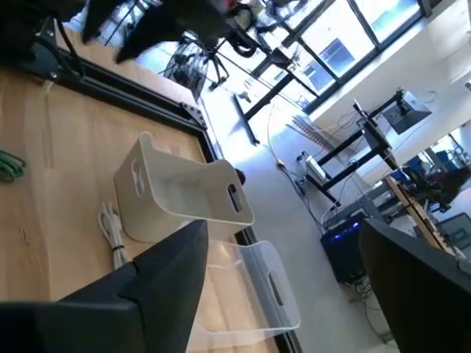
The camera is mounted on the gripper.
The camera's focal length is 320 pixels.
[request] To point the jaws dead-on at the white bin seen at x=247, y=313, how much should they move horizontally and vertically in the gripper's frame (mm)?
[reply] 29 millimeters left; 319 millimeters down
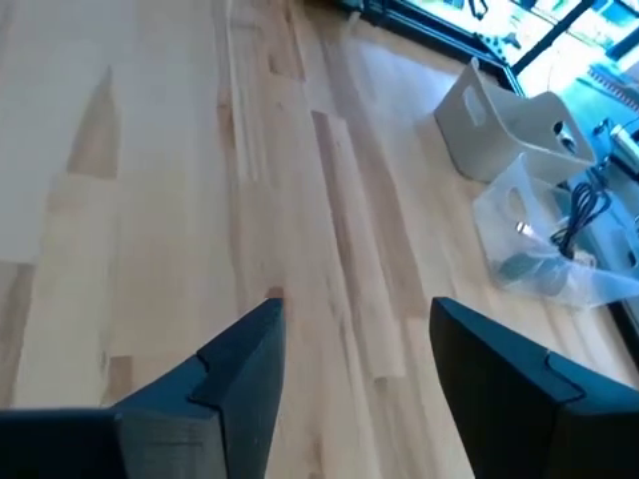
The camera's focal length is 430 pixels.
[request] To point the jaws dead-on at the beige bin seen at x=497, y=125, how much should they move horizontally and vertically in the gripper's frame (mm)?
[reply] 184 millimeters right; 5 millimeters up
